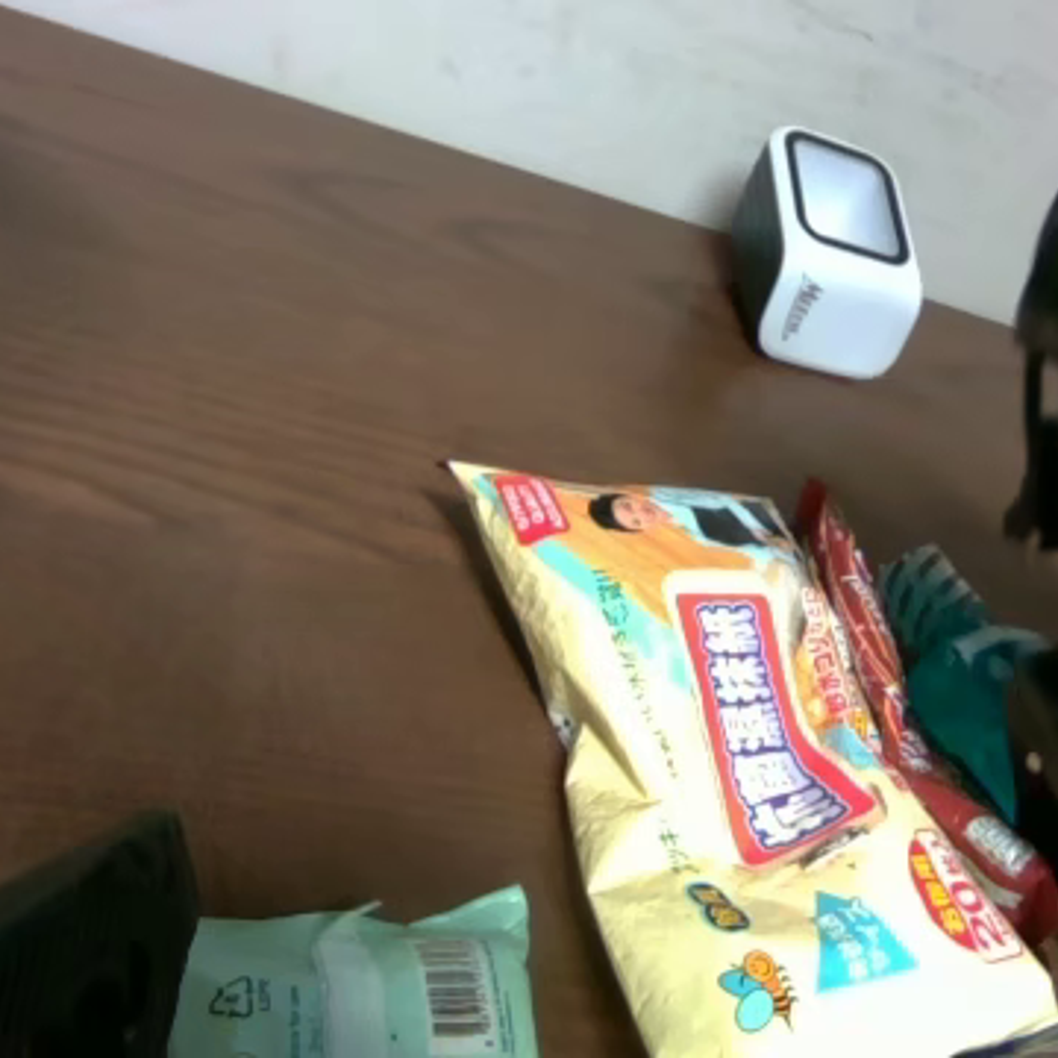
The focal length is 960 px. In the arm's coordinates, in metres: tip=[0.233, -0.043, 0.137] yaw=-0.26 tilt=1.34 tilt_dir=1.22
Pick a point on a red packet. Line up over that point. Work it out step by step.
Red packet: at (862, 633)
Going straight down, the gripper lands: below the image
Gap right in the image ≈ 0.124 m
Gap up in the image ≈ 0.174 m
Image right, in the arm's axes = (cos(yaw), sin(yaw)) = (cos(-0.26), sin(-0.26)) = (0.966, -0.257)
Image up, in the arm's axes = (-sin(yaw), cos(yaw)) = (0.257, 0.966)
Move = gap right × image right + gap up × image up = 0.124 × (0.966, -0.257) + 0.174 × (0.257, 0.966) = (0.165, 0.136) m
Target = tip + move = (0.233, -0.043) + (0.165, 0.136) = (0.398, 0.093) m
Distance to move = √(0.165² + 0.136²) = 0.214 m
Lined up before the move (within 0.02 m)? 0.214 ≥ 0.02, so no
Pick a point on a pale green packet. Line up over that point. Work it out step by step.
Pale green packet: at (360, 985)
Going straight down, the gripper lands: below the image
Gap right in the image ≈ -0.012 m
Gap up in the image ≈ 0.037 m
Image right, in the arm's axes = (cos(yaw), sin(yaw)) = (cos(-0.26), sin(-0.26)) = (0.966, -0.257)
Image up, in the arm's axes = (-sin(yaw), cos(yaw)) = (0.257, 0.966)
Move = gap right × image right + gap up × image up = -0.012 × (0.966, -0.257) + 0.037 × (0.257, 0.966) = (-0.002, 0.039) m
Target = tip + move = (0.233, -0.043) + (-0.002, 0.039) = (0.231, -0.004) m
Distance to move = √((-0.002)² + 0.039²) = 0.039 m
Lined up before the move (within 0.02 m)? 0.039 ≥ 0.02, so no
